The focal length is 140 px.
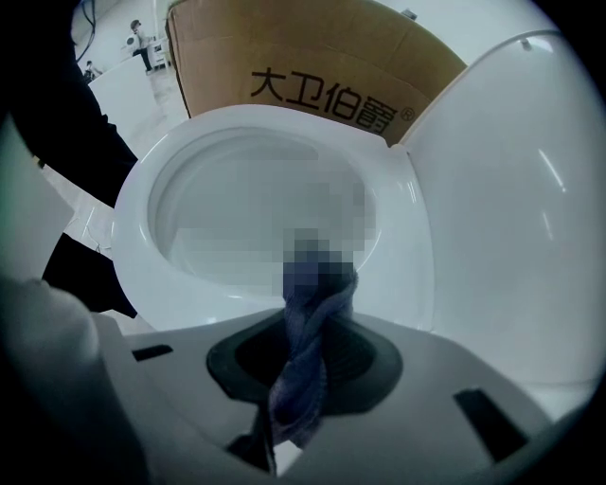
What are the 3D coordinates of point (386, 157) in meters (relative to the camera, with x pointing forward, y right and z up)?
(0.211, 0.140, 0.143)

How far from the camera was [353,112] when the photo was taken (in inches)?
10.64

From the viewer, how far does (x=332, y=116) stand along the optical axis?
0.290 metres

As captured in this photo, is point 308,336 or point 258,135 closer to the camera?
point 308,336

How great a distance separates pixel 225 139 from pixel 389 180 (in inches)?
11.48

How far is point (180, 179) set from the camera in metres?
0.193

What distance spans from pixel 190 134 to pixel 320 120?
0.230 m

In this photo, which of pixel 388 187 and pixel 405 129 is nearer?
pixel 388 187

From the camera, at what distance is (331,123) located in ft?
0.727

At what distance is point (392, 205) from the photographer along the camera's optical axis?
0.203 m

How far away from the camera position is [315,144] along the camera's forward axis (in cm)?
21.7

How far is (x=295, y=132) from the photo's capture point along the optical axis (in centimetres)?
20.8

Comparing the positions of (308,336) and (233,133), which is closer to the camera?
(308,336)

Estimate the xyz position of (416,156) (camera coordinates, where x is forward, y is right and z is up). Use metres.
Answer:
(0.198, 0.196, 0.149)

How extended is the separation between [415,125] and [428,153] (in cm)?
7.2

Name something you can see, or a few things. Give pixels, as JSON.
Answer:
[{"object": "twisted cloth", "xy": [305, 355]}]

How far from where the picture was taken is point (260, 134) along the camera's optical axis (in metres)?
0.217

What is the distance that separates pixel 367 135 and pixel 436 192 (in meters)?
0.161
